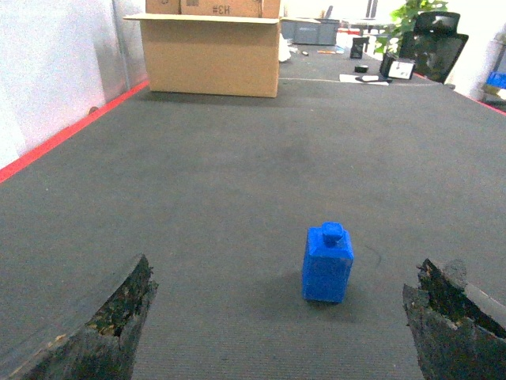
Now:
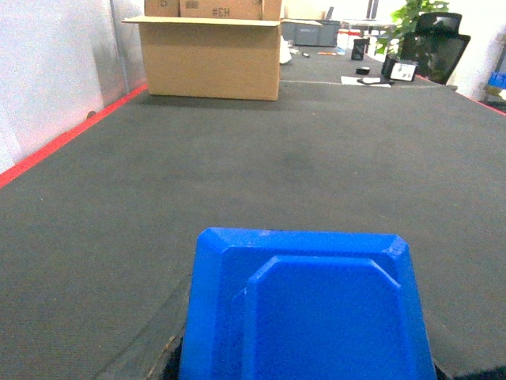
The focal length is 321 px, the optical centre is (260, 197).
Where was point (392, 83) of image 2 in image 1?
[390, 81]
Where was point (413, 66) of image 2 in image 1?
[410, 64]
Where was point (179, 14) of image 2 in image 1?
[179, 12]
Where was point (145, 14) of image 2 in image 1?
[146, 11]
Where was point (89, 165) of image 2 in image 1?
[92, 158]
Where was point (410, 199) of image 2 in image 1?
[404, 190]
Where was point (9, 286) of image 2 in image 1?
[19, 269]
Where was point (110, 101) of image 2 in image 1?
[111, 97]
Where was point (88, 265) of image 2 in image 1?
[93, 250]
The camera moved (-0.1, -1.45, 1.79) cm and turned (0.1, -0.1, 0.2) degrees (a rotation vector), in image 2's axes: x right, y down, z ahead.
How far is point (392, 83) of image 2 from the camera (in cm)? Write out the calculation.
Match in image 1: (390, 81)
Lens distortion: small
Without the rotation = (390, 81) rotated by (-0.1, 0.1, -0.2) degrees = (390, 81)
Parallax in x = 390 - 392 = -2 px, too small to triangulate
Estimated depth: about 146.6 cm
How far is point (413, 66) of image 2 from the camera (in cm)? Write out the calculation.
Match in image 1: (410, 64)
Lens distortion: small
Without the rotation = (410, 64) rotated by (-0.1, 0.1, -0.2) degrees = (410, 64)
Parallax in x = 410 - 413 = -3 px, too small to triangulate
Estimated depth: about 151.3 cm
